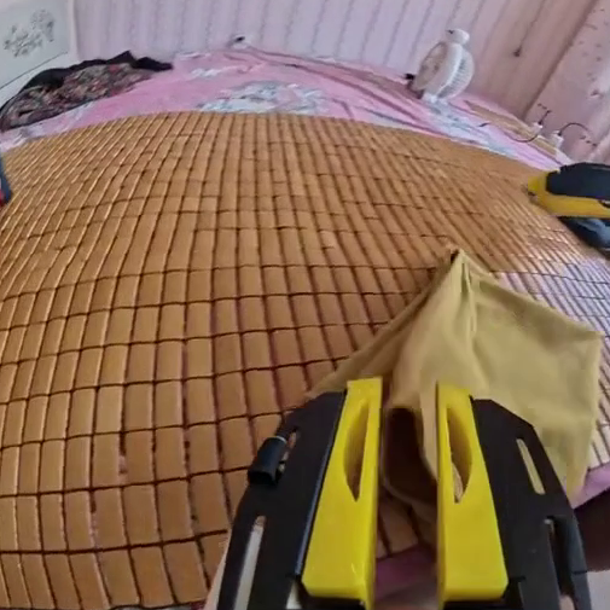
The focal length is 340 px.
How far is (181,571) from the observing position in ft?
0.609

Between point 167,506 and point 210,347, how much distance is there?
0.144m

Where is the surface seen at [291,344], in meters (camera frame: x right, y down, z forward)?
(-0.013, 0.037, 0.324)

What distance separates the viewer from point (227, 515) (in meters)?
0.214

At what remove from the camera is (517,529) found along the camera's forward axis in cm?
5.1

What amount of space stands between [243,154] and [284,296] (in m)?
0.386

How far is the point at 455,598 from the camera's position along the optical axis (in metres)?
0.044

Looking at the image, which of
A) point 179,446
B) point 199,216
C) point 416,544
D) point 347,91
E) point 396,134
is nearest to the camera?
point 416,544

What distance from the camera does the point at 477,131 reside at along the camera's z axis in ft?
3.622

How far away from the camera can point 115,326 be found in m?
0.325

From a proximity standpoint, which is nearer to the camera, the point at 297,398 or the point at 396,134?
the point at 297,398

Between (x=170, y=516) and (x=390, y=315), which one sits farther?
(x=390, y=315)

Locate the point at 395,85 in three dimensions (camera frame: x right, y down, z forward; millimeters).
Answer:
(323, -1002, 1362)

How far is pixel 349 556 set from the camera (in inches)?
2.25

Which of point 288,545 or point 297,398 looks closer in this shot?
point 288,545

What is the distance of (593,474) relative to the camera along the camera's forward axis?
24.9 cm

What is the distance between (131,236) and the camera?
42.6 cm

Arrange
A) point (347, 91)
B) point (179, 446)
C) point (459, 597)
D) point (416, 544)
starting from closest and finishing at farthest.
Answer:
point (459, 597), point (416, 544), point (179, 446), point (347, 91)

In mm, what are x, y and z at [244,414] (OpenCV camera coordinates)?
(-52, 86, 272)

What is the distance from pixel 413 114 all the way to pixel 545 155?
2.108 ft

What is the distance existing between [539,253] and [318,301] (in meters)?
0.447

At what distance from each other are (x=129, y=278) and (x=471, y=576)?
40.4cm

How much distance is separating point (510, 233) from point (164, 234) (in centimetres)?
56.5
